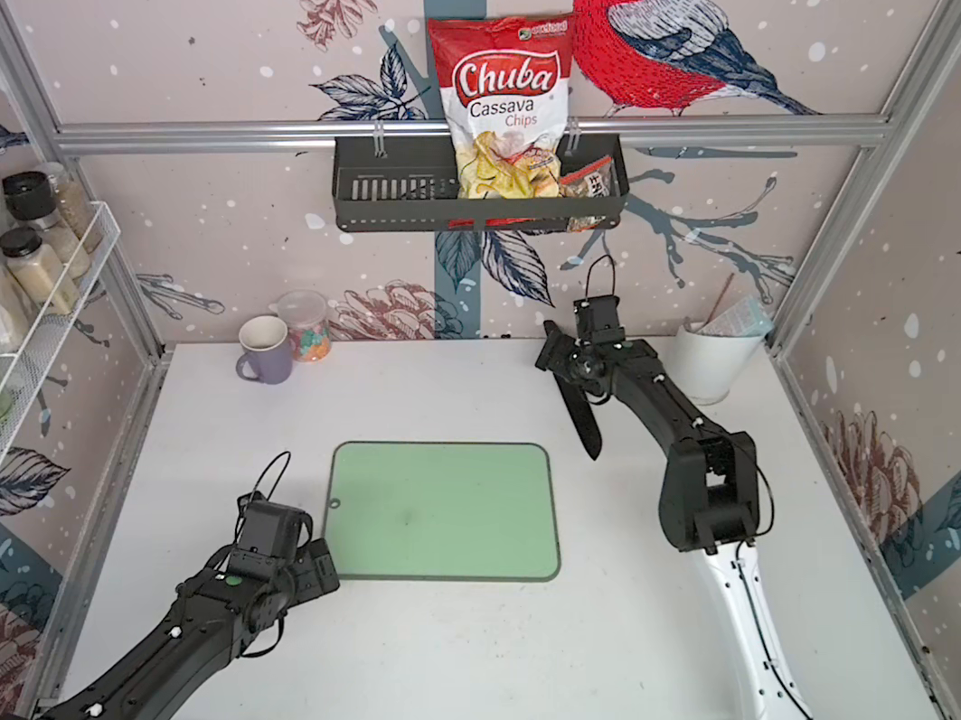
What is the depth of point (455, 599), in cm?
91.2
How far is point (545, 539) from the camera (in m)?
0.958
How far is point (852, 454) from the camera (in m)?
1.063
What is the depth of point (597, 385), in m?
0.928
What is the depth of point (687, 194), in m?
1.072
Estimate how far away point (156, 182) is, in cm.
102.3
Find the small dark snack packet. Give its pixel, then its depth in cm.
(598, 180), 87.0 cm
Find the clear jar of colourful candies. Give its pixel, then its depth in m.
(305, 317), 1.151 m
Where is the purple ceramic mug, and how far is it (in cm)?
(265, 339), 113.6 cm
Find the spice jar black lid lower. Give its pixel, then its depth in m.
(29, 259), 0.768 m
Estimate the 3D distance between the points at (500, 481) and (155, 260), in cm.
69.7
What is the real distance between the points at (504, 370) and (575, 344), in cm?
16.6
